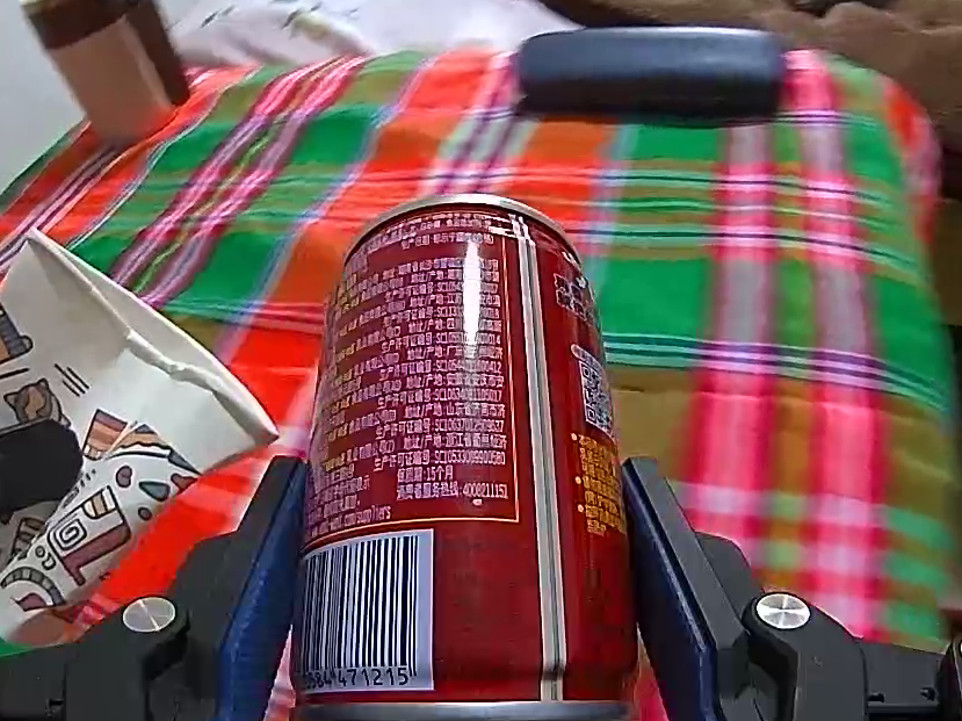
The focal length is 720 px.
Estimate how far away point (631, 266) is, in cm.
26.7
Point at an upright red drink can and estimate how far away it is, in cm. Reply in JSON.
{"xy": [462, 455], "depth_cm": 9.4}
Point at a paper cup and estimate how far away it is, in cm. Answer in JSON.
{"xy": [113, 388], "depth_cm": 16.5}
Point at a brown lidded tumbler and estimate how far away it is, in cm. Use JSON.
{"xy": [101, 38], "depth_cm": 41.4}
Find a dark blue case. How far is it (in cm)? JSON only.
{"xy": [649, 66], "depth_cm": 33.9}
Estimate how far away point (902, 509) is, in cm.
17.1
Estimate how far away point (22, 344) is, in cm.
16.5
